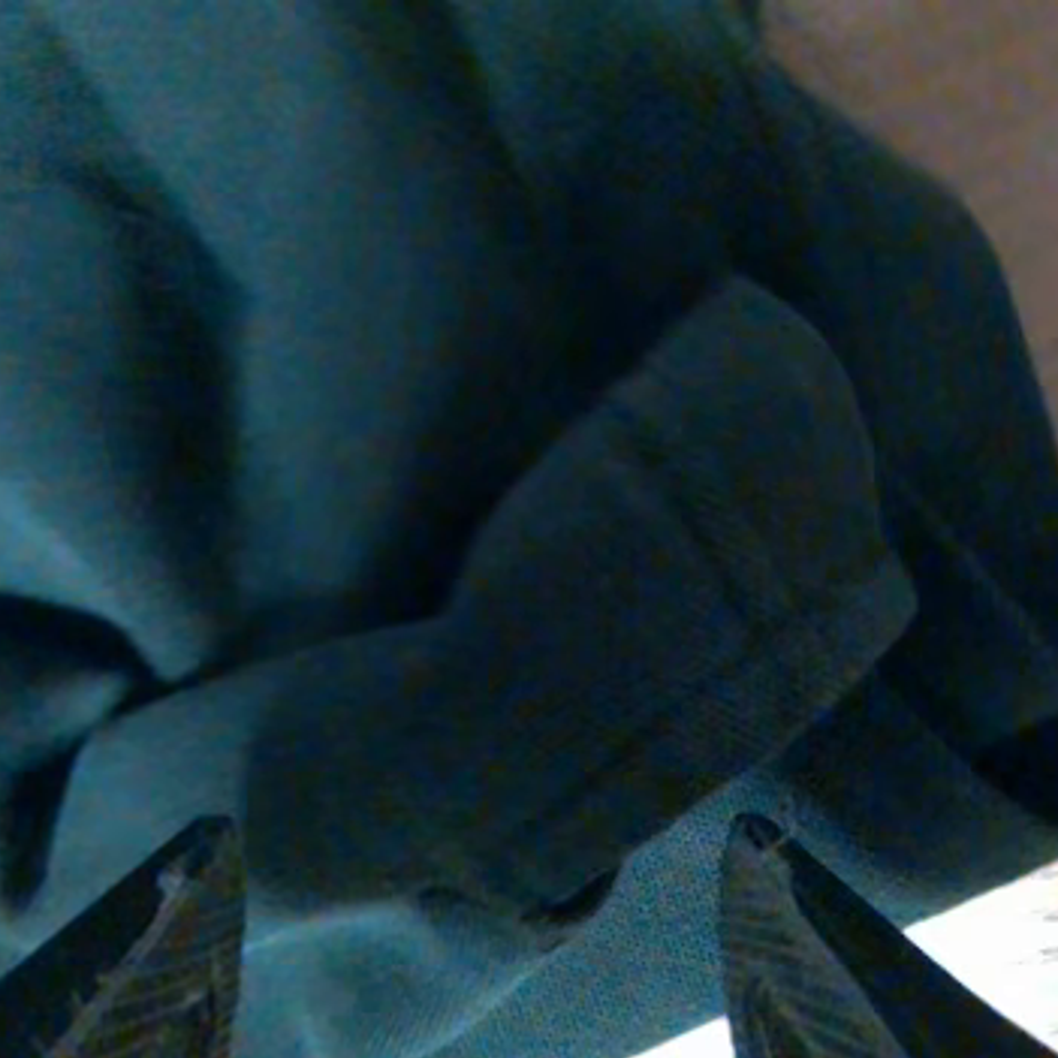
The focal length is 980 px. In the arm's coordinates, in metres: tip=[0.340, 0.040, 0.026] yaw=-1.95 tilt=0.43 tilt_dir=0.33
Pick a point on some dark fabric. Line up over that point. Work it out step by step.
Dark fabric: pixel (302, 420)
Going straight down, the gripper lands at: (482, 889)
Offset right in the picture ≈ -0.030 m
Offset up in the picture ≈ 0.046 m
Picture right, in the arm's axes = (cos(yaw), sin(yaw)) = (cos(-1.95), sin(-1.95)) = (-0.370, -0.929)
Picture up, in the arm's axes = (-sin(yaw), cos(yaw)) = (0.929, -0.370)
Move = offset right · picture right + offset up · picture up = -0.030 · (-0.370, -0.929) + 0.046 · (0.929, -0.370) = (0.054, 0.011) m
Target = tip + move = (0.340, 0.040) + (0.054, 0.011) = (0.394, 0.051) m
Distance to move = √(0.054² + 0.011²) = 0.055 m
Already lined up (within 0.02 m)? 0.055 ≥ 0.02, so no
